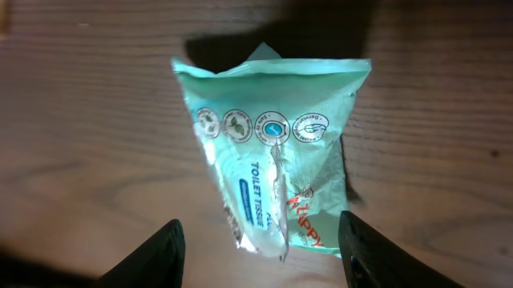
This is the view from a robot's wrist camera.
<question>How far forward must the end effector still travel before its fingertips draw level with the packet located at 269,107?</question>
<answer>Approximately 0.9 inches.</answer>
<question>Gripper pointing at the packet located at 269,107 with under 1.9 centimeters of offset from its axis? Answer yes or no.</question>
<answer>No.</answer>
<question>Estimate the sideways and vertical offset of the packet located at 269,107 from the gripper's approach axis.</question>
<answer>0.2 inches to the right, then 1.7 inches up.</answer>
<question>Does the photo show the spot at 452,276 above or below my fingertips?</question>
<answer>Below.</answer>
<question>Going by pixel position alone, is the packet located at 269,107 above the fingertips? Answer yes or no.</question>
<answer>Yes.</answer>
